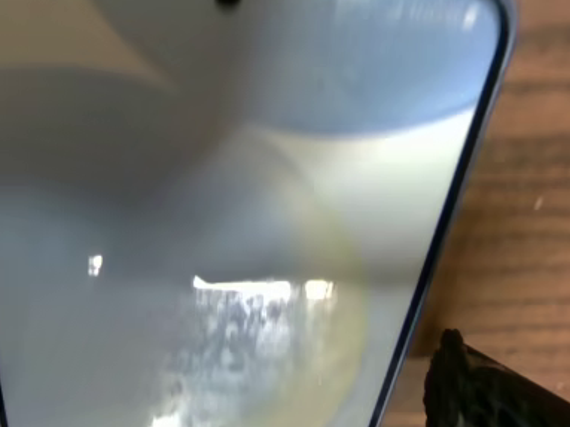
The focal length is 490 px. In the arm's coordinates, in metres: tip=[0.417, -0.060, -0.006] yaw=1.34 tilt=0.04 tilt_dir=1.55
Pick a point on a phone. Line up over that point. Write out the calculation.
Phone: at (206, 148)
Going straight down, the gripper lands at: (215, 363)
Error right in the picture ≈ -0.002 m
Error up in the picture ≈ 0.047 m
Picture right, in the arm's axes = (cos(yaw), sin(yaw)) = (cos(1.34), sin(1.34)) = (0.229, 0.973)
Picture up, in the arm's axes = (-sin(yaw), cos(yaw)) = (-0.973, 0.229)
Move = error right * picture right + error up * picture up = -0.002 * (0.229, 0.973) + 0.047 * (-0.973, 0.229) = (-0.046, 0.009) m
Target = tip + move = (0.417, -0.060) + (-0.046, 0.009) = (0.371, -0.051) m
Length of the move = sqrt((-0.046)^2 + 0.009^2) = 0.047 m
Already lined up (within 0.02 m)? 0.047 >= 0.02, so no
